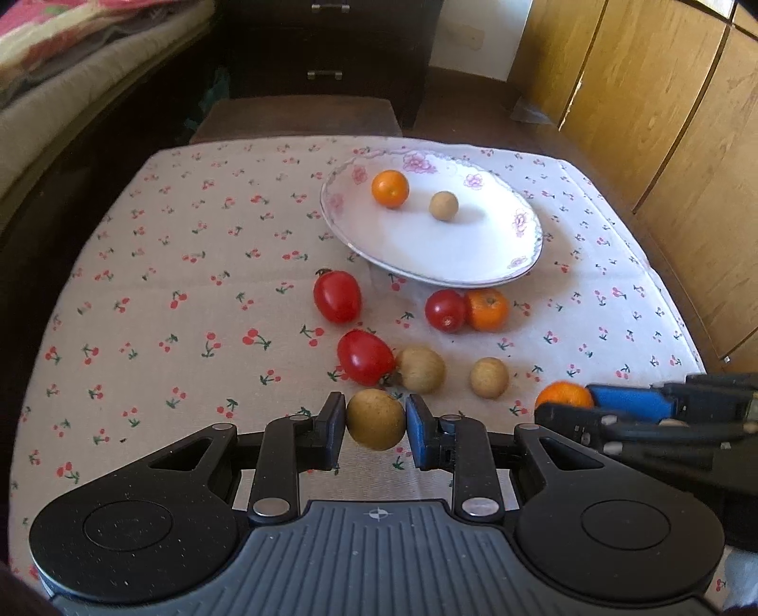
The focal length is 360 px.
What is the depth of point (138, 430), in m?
0.166
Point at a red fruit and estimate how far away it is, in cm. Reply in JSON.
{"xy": [335, 289], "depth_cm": 21.8}
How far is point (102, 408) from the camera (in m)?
0.166
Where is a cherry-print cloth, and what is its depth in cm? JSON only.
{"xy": [185, 319], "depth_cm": 21.4}
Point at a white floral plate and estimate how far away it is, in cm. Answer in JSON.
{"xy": [491, 244], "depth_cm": 29.0}
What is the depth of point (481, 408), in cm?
21.0
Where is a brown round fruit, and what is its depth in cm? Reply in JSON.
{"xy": [374, 418], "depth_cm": 13.6}
